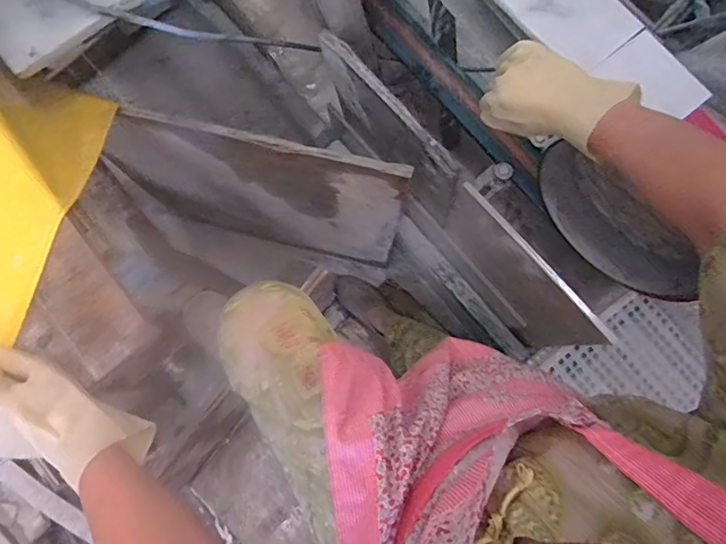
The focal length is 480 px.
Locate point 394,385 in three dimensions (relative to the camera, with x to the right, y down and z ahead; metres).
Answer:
(0.034, 0.121, 0.510)

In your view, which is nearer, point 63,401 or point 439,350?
point 63,401

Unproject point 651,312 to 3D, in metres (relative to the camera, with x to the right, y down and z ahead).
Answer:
(0.436, 0.061, 0.727)

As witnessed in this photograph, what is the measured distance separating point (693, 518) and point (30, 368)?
483 millimetres

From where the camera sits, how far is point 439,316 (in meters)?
1.26

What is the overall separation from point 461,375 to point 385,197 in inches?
11.85

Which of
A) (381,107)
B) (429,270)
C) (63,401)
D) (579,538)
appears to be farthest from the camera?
(429,270)

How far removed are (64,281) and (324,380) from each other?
27.3 cm

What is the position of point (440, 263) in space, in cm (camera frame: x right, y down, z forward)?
(17.6, -1.9, 109.5)

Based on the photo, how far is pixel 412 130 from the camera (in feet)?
2.31

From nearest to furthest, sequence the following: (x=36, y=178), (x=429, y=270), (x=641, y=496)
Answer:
1. (x=641, y=496)
2. (x=36, y=178)
3. (x=429, y=270)

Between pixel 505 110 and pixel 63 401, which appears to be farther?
pixel 505 110

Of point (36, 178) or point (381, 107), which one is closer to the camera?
point (36, 178)

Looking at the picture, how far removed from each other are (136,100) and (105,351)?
1.17 m

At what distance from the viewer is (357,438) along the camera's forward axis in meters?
0.44

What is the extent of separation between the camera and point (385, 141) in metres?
0.88

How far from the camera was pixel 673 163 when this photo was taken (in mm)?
382

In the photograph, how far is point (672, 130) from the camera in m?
0.39

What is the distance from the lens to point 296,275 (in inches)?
57.20

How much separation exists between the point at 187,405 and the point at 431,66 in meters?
0.94

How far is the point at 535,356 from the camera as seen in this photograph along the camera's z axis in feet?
3.42

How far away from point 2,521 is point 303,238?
2.712 ft

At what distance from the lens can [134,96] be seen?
139.1 cm
